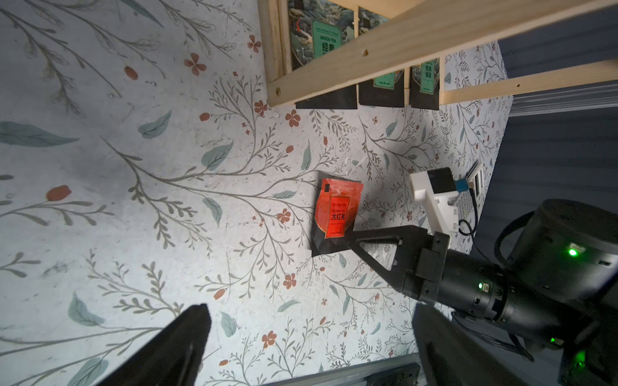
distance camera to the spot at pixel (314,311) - 11.0 inches.
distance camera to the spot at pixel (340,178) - 10.8 inches.
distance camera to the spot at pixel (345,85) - 5.2 inches.
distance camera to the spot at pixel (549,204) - 7.5 inches.
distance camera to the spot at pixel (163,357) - 2.7 inches.
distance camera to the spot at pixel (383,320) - 15.1 inches.
